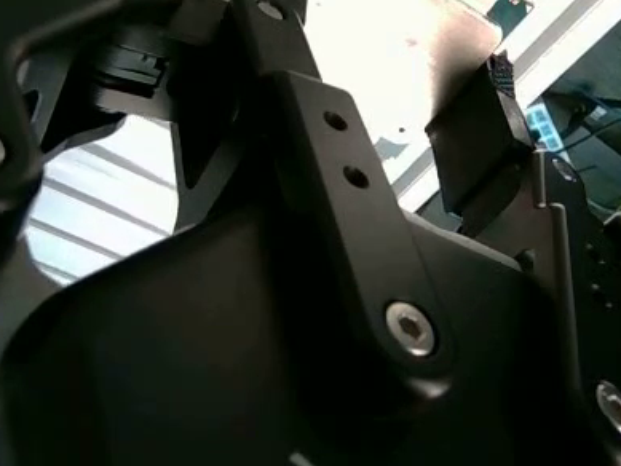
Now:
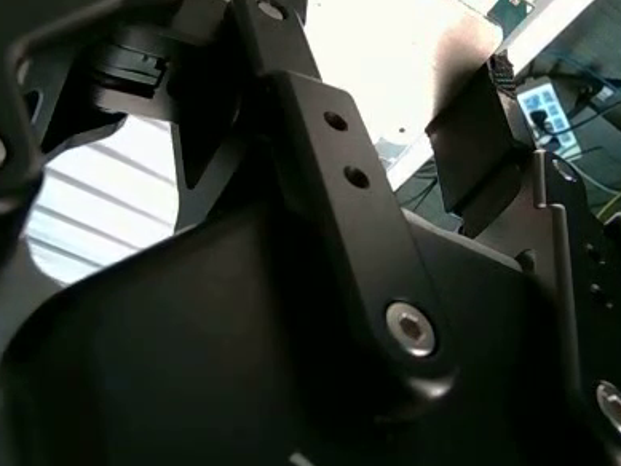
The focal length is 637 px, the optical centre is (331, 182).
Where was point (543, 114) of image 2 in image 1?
[537, 133]
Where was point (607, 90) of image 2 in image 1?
[600, 109]
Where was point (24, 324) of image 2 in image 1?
on the gripper
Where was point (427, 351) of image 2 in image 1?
on the gripper
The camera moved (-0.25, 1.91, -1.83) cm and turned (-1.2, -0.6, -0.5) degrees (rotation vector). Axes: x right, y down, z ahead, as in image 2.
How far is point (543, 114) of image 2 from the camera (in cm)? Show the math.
In image 1: (537, 133)
Lens distortion: small
Without the rotation = (537, 133) rotated by (1.2, 0.6, 0.5) degrees = (545, 121)
Shift in y = 121 - 114 = 7 px, too small to triangulate
Estimated depth ~ 135.1 cm
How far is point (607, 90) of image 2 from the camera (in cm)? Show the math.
In image 1: (600, 109)
Lens distortion: small
Without the rotation = (600, 109) rotated by (1.2, 0.6, 0.5) degrees = (609, 97)
Shift in y = 97 - 90 = 7 px, too small to triangulate
Estimated depth ~ 125.6 cm
